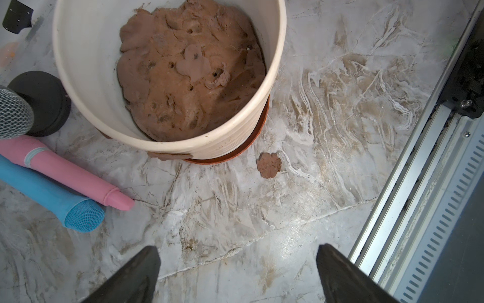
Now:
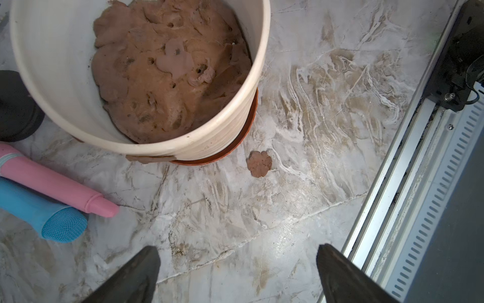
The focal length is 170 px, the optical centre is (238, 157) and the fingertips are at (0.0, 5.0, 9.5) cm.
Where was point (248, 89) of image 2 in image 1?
[264, 93]
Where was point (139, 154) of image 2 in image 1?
[160, 151]
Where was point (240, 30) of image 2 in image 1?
[255, 36]
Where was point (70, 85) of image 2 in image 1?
[99, 87]
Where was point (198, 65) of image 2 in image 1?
[214, 69]
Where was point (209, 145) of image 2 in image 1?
[223, 145]
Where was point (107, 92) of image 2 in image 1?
[130, 93]
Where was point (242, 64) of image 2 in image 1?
[256, 68]
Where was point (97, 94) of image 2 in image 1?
[121, 95]
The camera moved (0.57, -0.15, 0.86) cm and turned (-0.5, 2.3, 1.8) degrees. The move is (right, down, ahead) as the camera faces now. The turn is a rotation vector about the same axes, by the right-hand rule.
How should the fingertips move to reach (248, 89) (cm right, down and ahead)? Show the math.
Match in image 1: (264, 93)
Lens distortion: small
With the camera's turn undone = (264, 93) rotated by (0.5, -2.3, -1.8) degrees = (255, 91)
Shift in x = 255 − 248 = 7 px, too small to triangulate
Estimated depth ≈ 13.2 cm
Right of the camera ≈ 0.8 cm
Down from the camera ≈ -5.0 cm
From the fingertips = (right, down, depth) − fingertips = (0.8, -5.0, 13.2) − (0.0, 5.0, 9.5) = (0.8, -10.0, 3.7) cm
Between the fingers? no
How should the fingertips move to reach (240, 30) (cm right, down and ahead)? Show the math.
Match in image 1: (255, 36)
Lens distortion: small
With the camera's turn undone = (255, 36) rotated by (0.5, -2.3, -1.8) degrees = (244, 34)
Shift in x = 244 − 240 = 4 px, too small to triangulate
Estimated depth ≈ 20.5 cm
Right of the camera ≈ 0.2 cm
Down from the camera ≈ -14.3 cm
From the fingertips = (right, down, depth) − fingertips = (0.2, -14.3, 20.5) − (0.0, 5.0, 9.5) = (0.2, -19.3, 11.0) cm
Between the fingers? no
